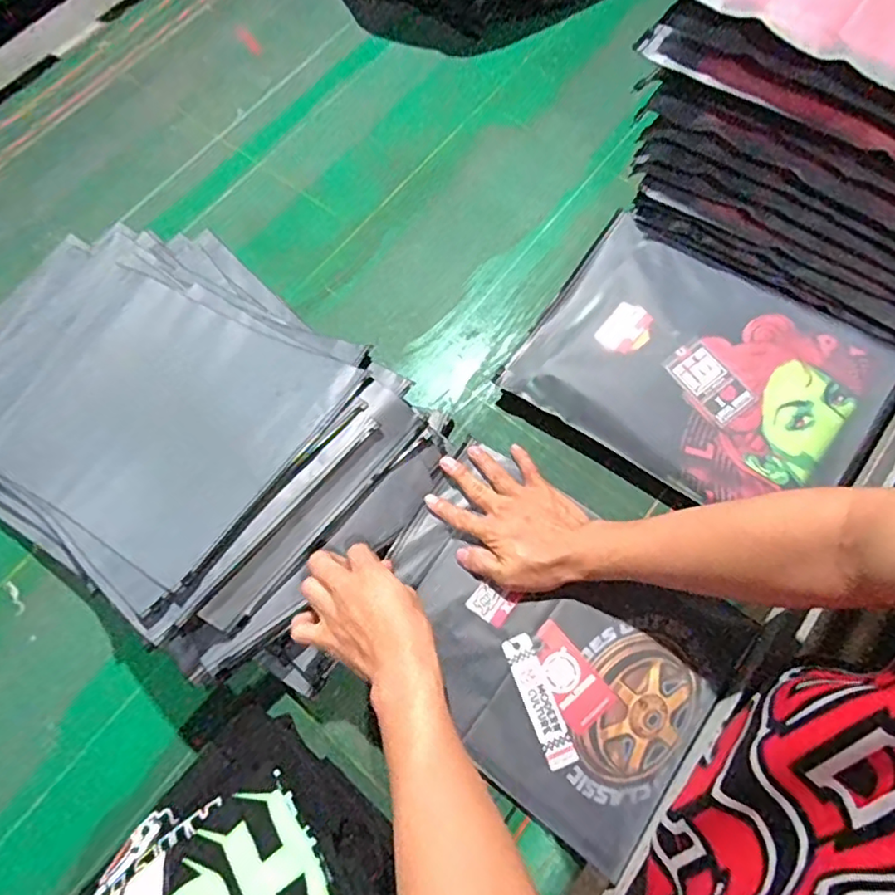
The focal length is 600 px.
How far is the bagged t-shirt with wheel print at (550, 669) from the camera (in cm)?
56.5
